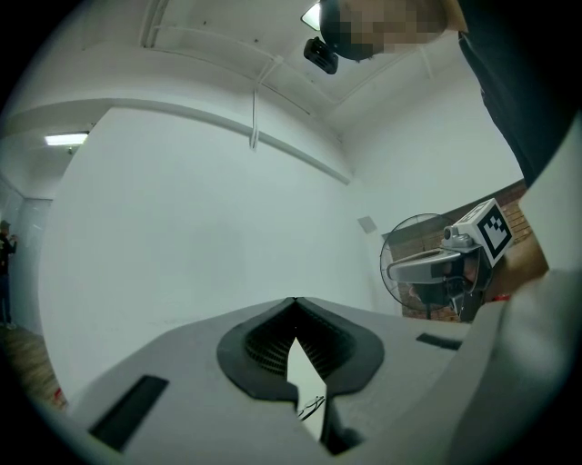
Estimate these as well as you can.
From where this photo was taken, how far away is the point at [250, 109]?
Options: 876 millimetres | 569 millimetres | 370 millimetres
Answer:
876 millimetres
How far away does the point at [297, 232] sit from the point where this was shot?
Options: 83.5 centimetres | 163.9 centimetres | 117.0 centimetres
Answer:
83.5 centimetres
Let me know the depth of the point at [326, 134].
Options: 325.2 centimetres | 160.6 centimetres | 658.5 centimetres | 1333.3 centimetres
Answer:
160.6 centimetres
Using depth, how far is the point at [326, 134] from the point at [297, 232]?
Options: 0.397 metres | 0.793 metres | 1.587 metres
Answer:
1.587 metres
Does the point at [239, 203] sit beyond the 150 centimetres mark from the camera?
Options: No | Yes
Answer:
No
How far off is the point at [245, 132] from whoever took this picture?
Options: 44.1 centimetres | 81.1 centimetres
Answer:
81.1 centimetres
